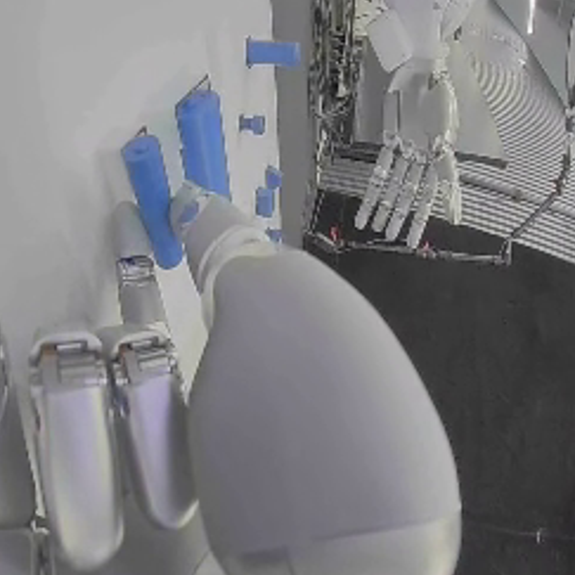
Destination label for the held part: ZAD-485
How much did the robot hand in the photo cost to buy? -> The photo doesn't show what the robot hand cost, so I can't tell.
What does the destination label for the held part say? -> The destination label says ZAD-485.
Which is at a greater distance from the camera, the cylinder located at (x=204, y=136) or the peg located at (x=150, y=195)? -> the cylinder
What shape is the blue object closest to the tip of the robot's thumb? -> A long cylinder
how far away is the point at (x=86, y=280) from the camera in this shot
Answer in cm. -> 12.3 cm
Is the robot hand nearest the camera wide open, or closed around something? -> Closed around something
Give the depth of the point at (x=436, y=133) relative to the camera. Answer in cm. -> 33.2 cm
